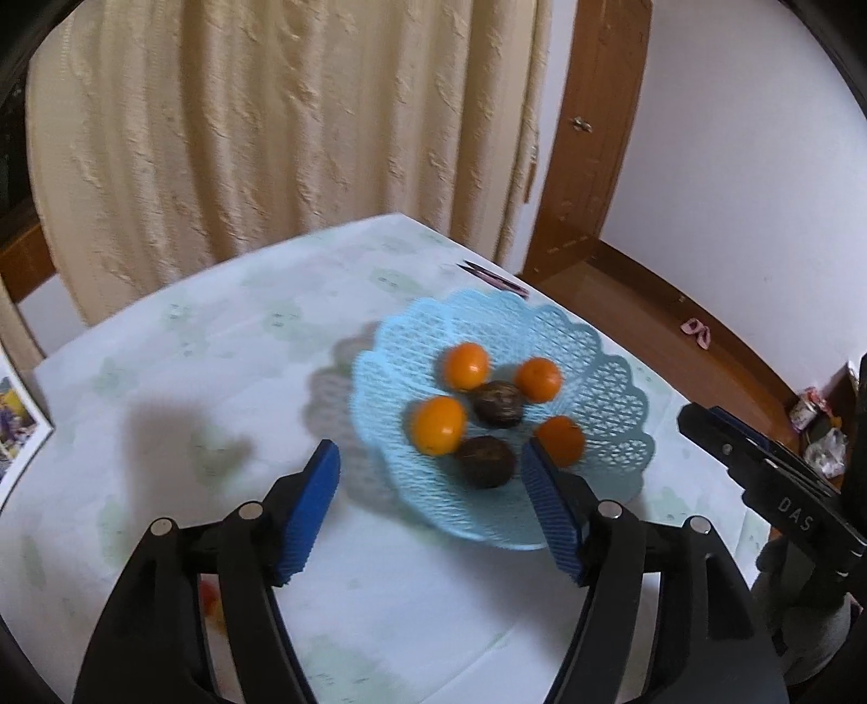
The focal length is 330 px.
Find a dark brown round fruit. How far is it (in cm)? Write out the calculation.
Position in the image: (486, 460)
Opposite edges: (460, 471), (512, 452)
Apparent size = √((512 - 460)² + (471 - 452)²) = 55 px
Actual size ≈ 3.7 cm
Depth = focal length × actual size / apparent size = 330 × 3.7 / 55 = 22.2 cm
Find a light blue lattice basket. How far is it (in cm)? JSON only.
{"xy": [399, 372], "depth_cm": 25.3}
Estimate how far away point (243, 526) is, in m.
0.064
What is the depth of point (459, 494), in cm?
20.0
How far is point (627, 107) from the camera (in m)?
1.306
